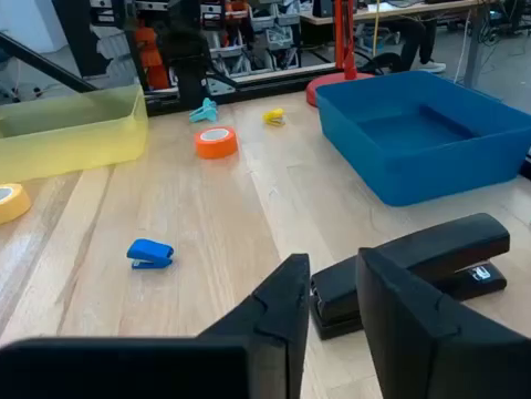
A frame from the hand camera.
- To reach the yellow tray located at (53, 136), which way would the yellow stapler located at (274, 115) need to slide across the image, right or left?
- left
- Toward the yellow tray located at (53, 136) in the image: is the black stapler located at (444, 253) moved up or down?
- up
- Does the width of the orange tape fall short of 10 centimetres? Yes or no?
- yes
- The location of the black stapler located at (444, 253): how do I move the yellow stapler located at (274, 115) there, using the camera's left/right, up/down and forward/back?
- right: 14.0 centimetres / down: 18.1 centimetres / back: 34.8 centimetres
